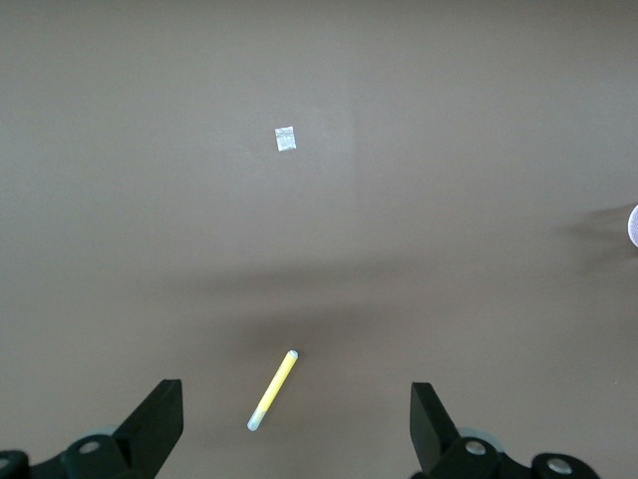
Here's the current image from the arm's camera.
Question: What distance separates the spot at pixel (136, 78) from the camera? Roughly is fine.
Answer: 50 centimetres

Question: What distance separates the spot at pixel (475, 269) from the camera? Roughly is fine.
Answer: 56 centimetres

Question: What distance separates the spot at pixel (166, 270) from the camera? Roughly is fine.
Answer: 53 centimetres

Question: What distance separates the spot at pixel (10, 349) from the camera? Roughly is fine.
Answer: 54 centimetres

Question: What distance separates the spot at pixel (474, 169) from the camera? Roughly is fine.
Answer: 54 centimetres

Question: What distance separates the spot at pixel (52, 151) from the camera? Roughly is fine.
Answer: 50 centimetres

